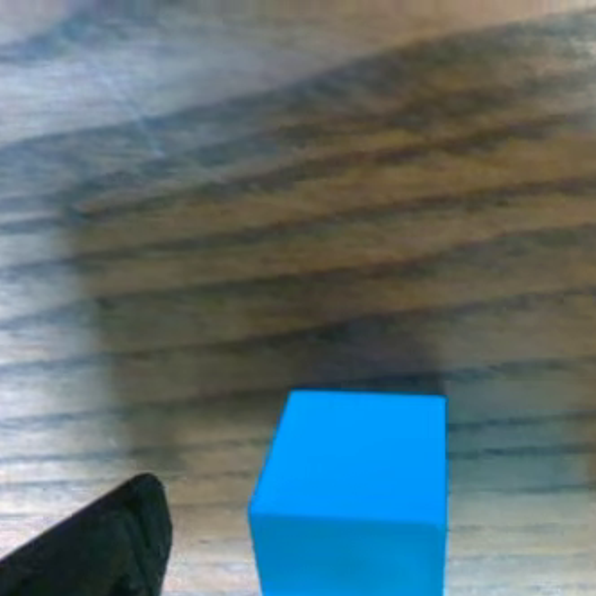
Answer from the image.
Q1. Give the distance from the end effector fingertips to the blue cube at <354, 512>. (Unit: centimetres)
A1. 2.5 centimetres.

